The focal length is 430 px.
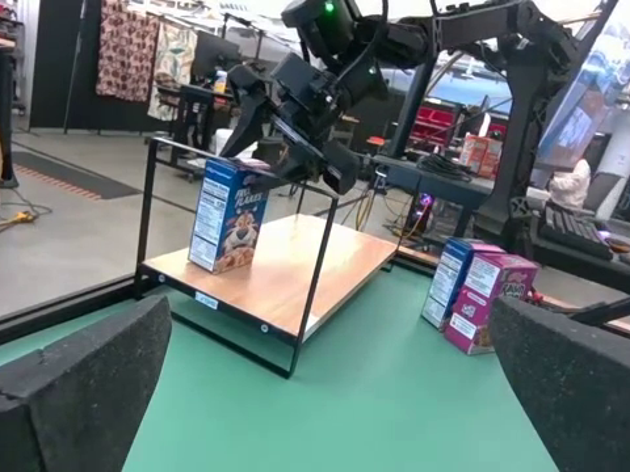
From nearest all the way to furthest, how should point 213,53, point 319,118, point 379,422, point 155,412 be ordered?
point 155,412
point 379,422
point 319,118
point 213,53

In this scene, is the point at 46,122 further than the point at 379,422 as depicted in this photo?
Yes

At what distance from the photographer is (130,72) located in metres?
4.141

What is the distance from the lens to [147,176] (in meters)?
0.428

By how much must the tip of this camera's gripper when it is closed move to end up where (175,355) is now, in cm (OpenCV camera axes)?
(-13.2, 8.9, 26.8)

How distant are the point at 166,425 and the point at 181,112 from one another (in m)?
3.941

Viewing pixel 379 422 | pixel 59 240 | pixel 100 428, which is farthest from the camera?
pixel 59 240

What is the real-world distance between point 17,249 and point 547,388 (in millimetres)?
2574

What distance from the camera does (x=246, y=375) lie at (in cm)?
37.9

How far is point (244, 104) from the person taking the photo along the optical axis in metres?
0.461

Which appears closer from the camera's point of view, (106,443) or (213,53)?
(106,443)

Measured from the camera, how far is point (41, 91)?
12.548 feet

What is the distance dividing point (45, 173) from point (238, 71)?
3.500m

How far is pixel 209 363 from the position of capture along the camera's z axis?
1.248 ft

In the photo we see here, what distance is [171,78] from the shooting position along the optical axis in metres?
4.035

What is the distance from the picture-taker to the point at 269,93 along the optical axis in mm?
466

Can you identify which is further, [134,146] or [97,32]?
[134,146]

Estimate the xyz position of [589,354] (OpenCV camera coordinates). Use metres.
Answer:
(0.049, 0.021, 0.078)

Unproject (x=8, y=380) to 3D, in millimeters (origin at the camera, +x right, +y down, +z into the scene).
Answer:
(-46, 22, 60)

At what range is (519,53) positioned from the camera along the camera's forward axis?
1.985ft

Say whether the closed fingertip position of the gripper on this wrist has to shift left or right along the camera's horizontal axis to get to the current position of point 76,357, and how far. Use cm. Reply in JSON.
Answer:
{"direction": "left", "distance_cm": 4.5}

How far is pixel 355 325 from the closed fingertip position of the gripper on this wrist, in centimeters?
42.2

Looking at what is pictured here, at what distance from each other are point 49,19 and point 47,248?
2614mm

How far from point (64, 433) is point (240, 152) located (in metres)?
0.434

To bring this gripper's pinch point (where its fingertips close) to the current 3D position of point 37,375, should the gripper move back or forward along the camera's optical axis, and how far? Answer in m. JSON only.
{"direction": "back", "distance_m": 0.047}

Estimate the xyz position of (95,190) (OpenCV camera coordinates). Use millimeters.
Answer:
(-1665, -343, 3124)

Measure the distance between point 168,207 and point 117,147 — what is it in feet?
6.143
